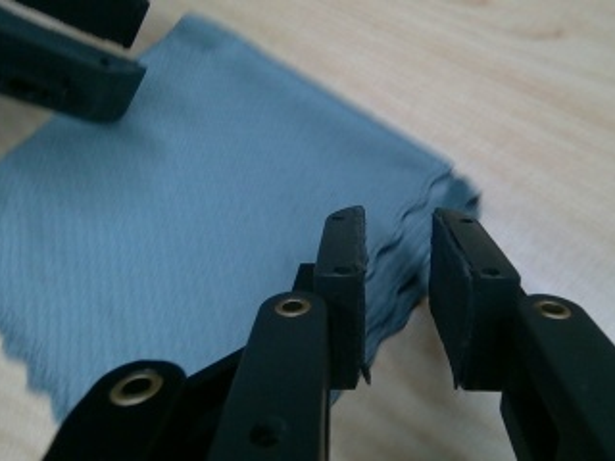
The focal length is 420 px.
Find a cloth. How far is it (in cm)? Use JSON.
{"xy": [139, 225], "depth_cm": 13.1}
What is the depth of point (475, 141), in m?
0.140
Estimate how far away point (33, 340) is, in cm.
11.7
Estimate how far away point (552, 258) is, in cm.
12.1
